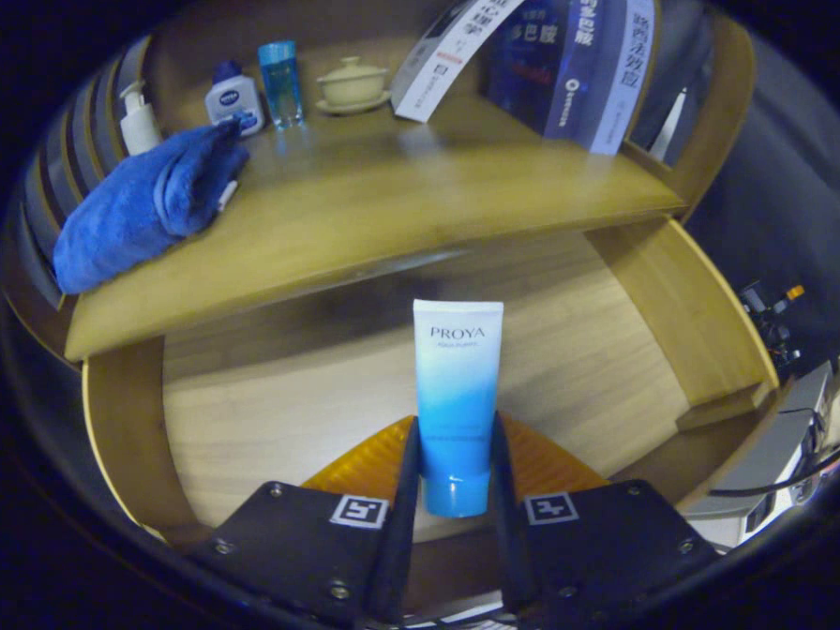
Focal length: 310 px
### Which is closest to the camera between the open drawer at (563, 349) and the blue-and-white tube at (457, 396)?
the blue-and-white tube

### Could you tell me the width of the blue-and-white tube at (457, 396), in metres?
~0.033 m

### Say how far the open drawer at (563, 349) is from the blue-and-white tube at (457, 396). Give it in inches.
~5.9 in

